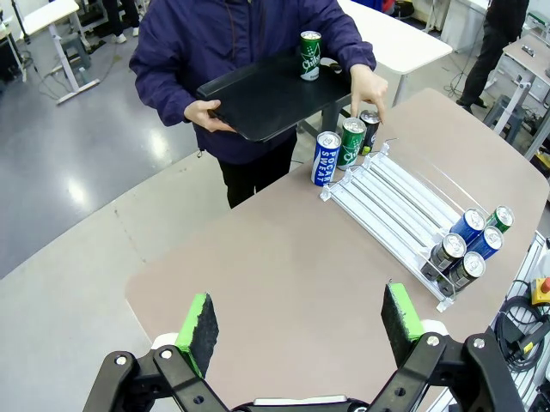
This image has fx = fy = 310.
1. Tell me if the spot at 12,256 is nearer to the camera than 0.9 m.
nope
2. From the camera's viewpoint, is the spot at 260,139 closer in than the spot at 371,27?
yep
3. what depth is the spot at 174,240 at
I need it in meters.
~1.62 m
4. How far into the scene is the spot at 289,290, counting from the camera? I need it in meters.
~0.59 m
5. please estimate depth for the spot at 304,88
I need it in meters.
~0.76 m
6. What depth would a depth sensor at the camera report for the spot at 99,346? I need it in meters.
~1.28 m
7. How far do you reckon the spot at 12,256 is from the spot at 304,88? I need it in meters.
~2.04 m
